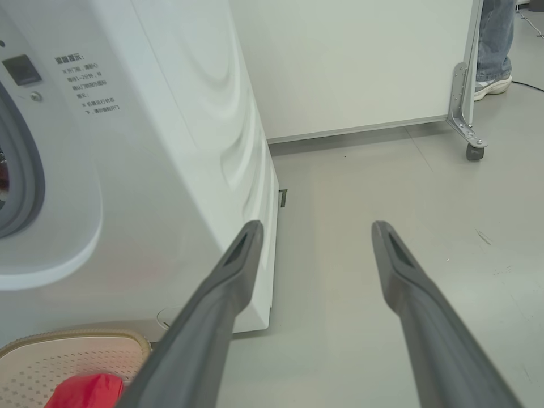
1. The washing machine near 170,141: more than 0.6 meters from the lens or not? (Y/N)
N
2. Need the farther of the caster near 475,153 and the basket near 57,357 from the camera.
The farther one is the caster.
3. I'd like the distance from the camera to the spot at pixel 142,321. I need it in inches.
Around 17.6 inches.
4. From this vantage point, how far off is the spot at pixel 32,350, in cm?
Maybe 43.1 centimeters.
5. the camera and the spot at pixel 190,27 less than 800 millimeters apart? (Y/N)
Y
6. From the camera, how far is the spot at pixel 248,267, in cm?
It's roughly 9.1 centimeters from the lens.
